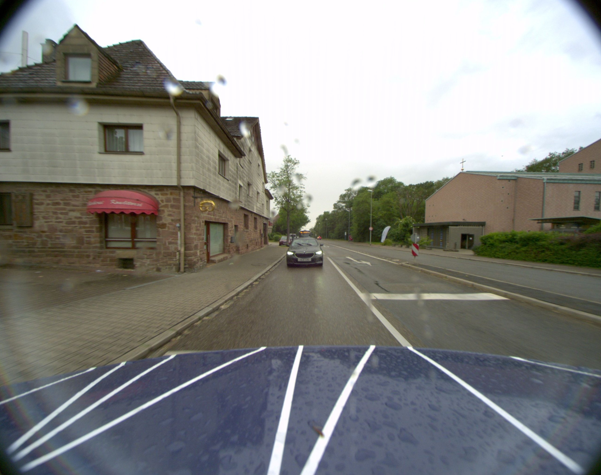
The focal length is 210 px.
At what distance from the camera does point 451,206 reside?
35744 millimetres

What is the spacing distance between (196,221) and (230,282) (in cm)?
301

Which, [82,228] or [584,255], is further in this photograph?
[584,255]

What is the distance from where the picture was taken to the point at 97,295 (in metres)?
5.36

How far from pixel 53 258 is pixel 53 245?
0.50m

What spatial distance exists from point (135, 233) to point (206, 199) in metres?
2.92

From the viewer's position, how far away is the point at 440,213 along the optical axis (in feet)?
127

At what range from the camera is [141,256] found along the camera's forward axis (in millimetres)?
7836

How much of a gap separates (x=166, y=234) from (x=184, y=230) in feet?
2.78

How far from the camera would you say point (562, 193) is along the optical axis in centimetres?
2469

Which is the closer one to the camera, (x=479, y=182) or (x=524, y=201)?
(x=524, y=201)

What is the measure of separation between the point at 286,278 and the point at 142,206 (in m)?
5.75

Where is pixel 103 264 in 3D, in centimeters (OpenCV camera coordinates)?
(-728, 98, 785)

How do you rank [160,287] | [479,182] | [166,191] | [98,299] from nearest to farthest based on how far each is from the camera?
[98,299] → [160,287] → [166,191] → [479,182]

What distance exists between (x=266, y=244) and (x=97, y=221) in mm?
20541

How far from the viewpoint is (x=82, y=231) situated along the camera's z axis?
7882mm

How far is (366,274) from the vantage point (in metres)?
9.03

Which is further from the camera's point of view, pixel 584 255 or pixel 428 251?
pixel 428 251

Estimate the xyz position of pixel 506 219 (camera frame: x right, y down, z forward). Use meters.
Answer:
(27.01, -2.38, 27.74)

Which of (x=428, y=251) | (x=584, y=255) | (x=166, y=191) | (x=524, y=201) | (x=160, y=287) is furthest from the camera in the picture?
(x=524, y=201)

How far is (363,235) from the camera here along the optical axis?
2455 inches

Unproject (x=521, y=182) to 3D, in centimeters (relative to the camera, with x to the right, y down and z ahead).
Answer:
(2828, -697, 2707)

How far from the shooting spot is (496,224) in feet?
91.0
